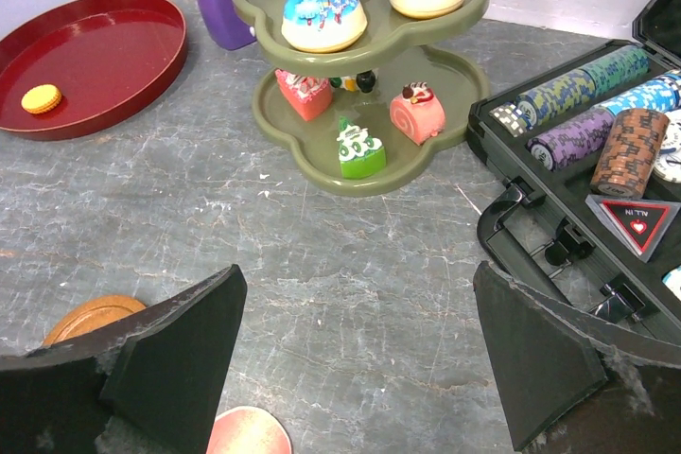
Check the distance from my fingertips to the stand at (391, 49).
23.6 cm.

